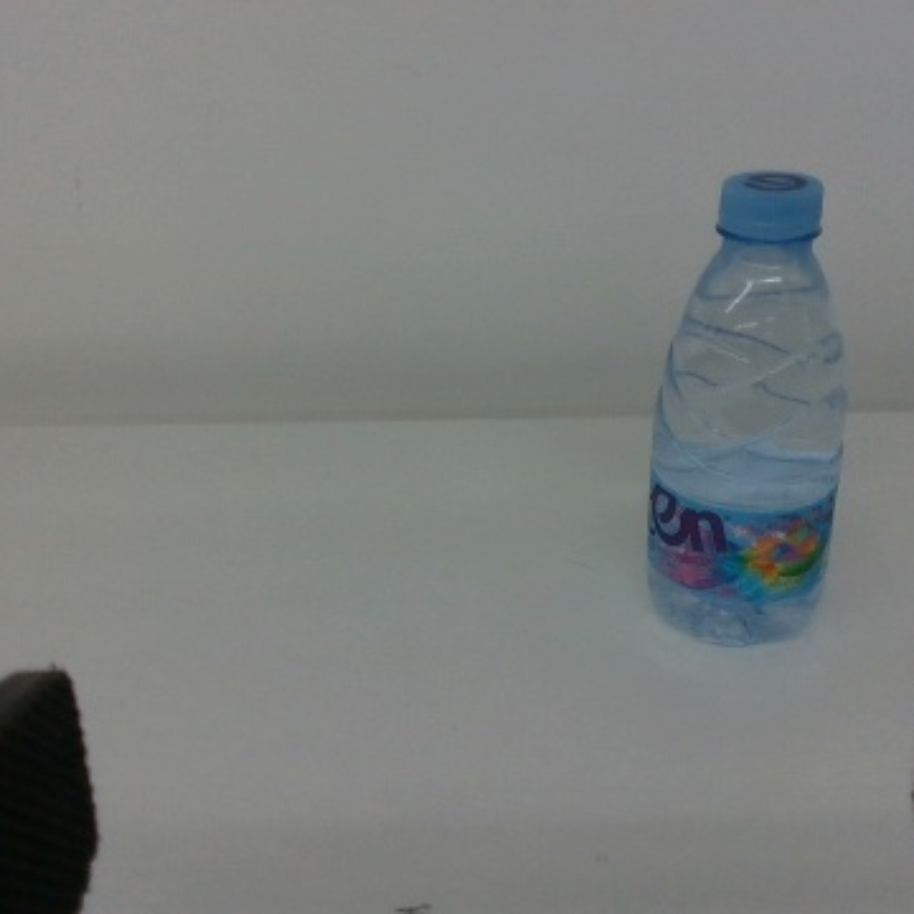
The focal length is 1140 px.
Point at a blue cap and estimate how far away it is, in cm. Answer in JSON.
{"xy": [773, 201], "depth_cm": 35.4}
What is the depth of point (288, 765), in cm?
37.7
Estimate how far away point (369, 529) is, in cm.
51.1
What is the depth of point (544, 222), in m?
0.615
